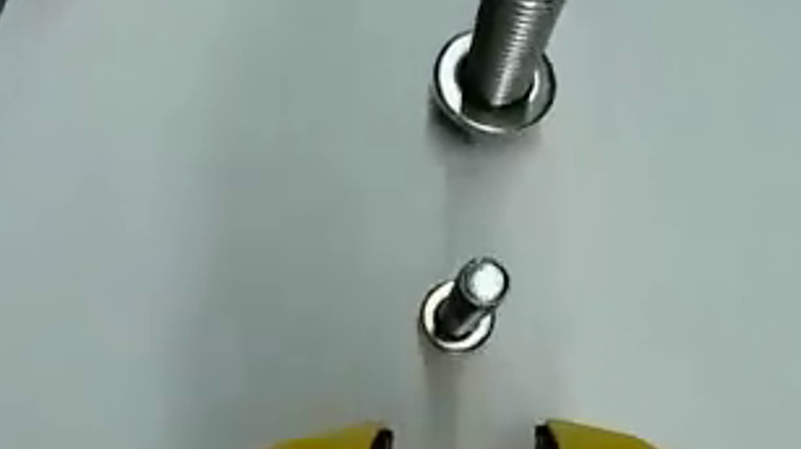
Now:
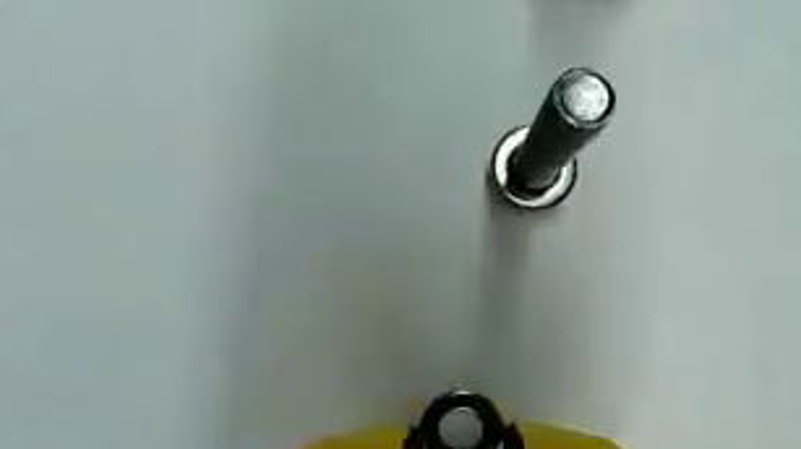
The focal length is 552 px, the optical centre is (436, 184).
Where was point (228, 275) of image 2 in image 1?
[203, 423]
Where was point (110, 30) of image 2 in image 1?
[70, 201]
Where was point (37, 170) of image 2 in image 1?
[16, 331]
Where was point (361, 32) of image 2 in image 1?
[296, 205]
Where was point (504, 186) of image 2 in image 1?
[433, 333]
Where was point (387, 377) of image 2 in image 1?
out of view
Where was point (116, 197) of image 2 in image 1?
[93, 357]
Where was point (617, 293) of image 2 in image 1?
[538, 408]
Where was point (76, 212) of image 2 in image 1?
[58, 371]
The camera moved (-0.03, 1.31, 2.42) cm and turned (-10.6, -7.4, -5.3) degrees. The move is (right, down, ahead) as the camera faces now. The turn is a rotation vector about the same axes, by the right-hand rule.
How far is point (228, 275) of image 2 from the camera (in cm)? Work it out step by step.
In image 1: (203, 423)
Lens distortion: too large to triangulate
Depth by eye: about 13.0 cm
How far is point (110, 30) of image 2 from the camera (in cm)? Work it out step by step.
In image 1: (70, 201)
Lens distortion: too large to triangulate
Depth by eye: about 14.5 cm
